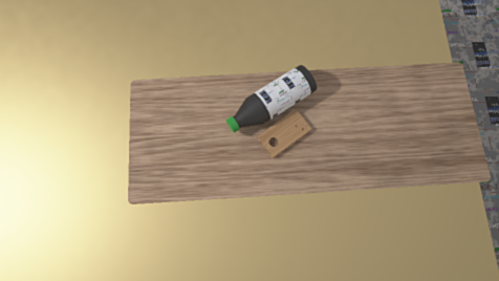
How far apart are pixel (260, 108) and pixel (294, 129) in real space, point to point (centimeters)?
Roughly 8.7 centimeters.
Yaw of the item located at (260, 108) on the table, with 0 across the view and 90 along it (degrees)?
Roughly 33°.
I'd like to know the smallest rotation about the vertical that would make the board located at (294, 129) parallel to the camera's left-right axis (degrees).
Roughly 36°.
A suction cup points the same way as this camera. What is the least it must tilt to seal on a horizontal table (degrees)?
Roughly 13°.
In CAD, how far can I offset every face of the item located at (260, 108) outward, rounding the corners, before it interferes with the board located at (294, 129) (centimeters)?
Roughly 1.0 centimeters.
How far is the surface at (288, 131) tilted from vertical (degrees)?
Roughly 90°.
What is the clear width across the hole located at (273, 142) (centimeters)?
Roughly 1.8 centimeters.
